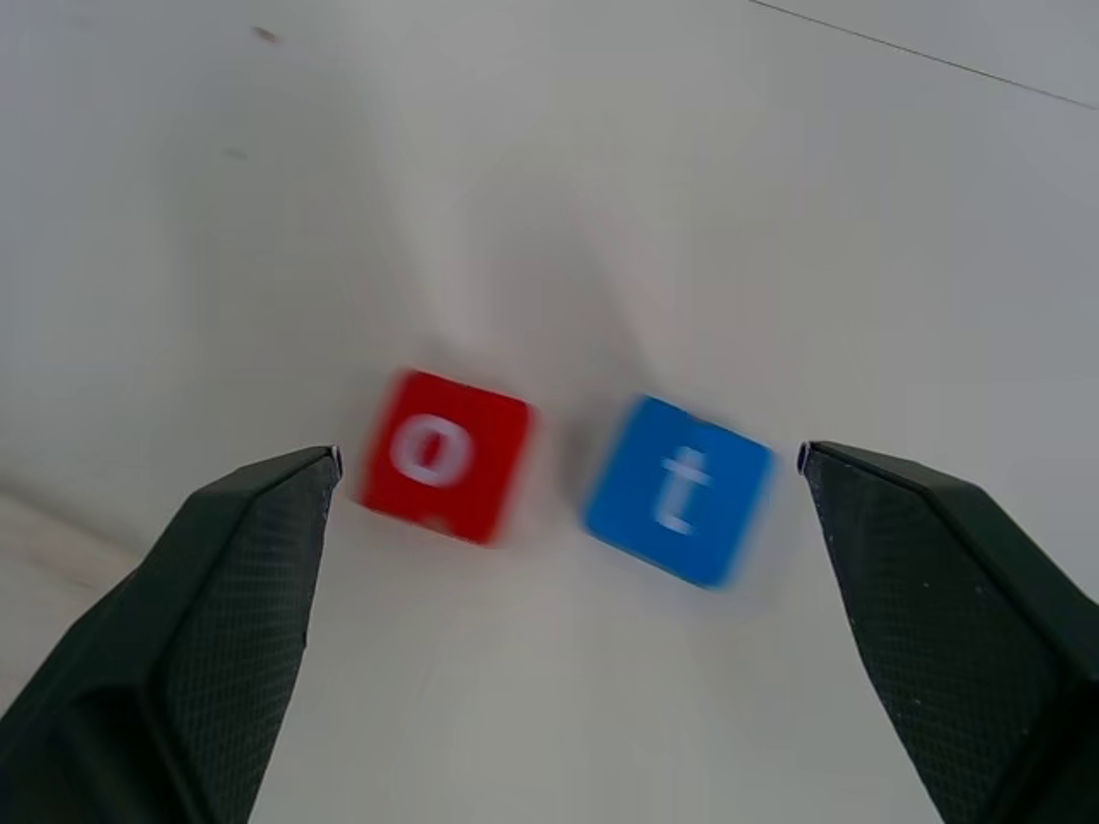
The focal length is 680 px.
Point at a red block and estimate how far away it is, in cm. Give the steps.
Position in the image: (449, 445)
Edge pixels: (422, 524), (467, 385)
Apparent size = sqrt((467 - 422)^2 + (524 - 385)^2) = 146 px
Real size ≈ 3.1 cm
Distance = focal length * real size / apparent size = 680 * 3.1 / 146 = 14.4 cm
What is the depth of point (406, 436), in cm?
14.2
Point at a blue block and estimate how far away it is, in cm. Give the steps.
Position in the image: (677, 493)
Edge pixels: (611, 461), (748, 523)
Apparent size = sqrt((748 - 611)^2 + (523 - 461)^2) = 150 px
Real size ≈ 3.0 cm
Distance = focal length * real size / apparent size = 680 * 3.0 / 150 = 13.6 cm
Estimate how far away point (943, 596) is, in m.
0.07
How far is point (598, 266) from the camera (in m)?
0.17
